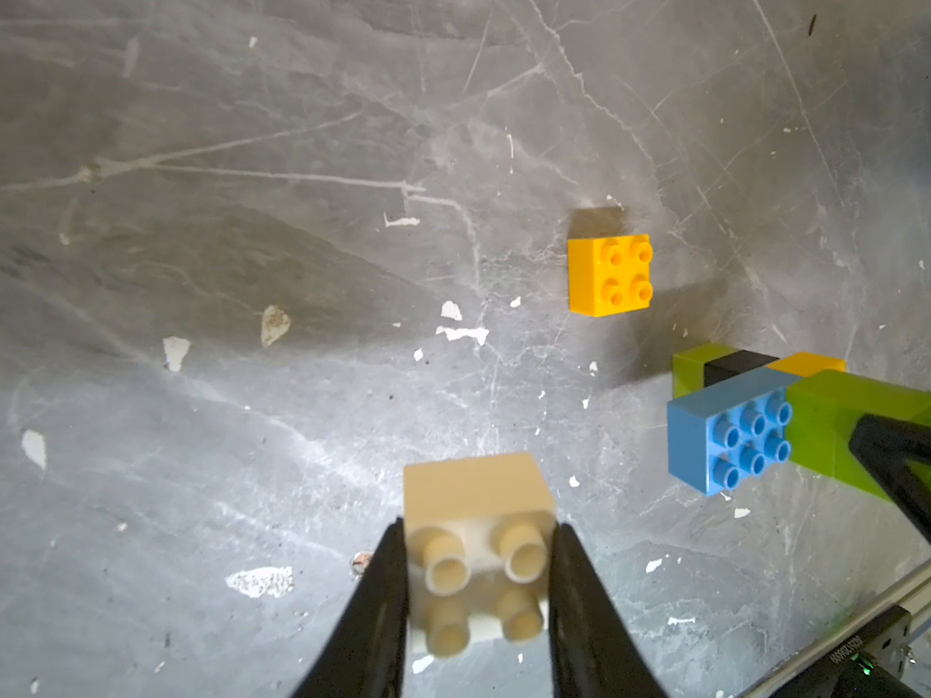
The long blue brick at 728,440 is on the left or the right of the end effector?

right

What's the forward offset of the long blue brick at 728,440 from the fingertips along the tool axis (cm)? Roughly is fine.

7 cm forward.

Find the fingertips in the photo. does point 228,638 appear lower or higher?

Point 228,638 is lower in the photo.

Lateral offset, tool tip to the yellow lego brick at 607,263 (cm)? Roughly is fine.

6 cm right to line up with the yellow lego brick at 607,263.

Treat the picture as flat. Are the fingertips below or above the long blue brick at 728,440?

The fingertips appear below the long blue brick at 728,440 in the picture.

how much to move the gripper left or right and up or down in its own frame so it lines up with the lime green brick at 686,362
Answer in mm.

The sideways and vertical offset from the gripper's axis to the lime green brick at 686,362 is 116 mm right and 35 mm down.

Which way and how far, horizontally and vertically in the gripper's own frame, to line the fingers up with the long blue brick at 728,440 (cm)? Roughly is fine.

In the gripper frame, pointing the fingers straight at the long blue brick at 728,440 calls for a shift of 11 cm right and 3 cm down.

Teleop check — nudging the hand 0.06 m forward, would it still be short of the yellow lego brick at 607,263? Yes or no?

yes

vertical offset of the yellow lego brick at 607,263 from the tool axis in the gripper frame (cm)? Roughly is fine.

In the tool frame, the vertical correction needed to align with the yellow lego brick at 607,263 is 3 cm up.

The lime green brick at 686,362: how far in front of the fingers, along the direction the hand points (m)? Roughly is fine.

0.13 m ahead.

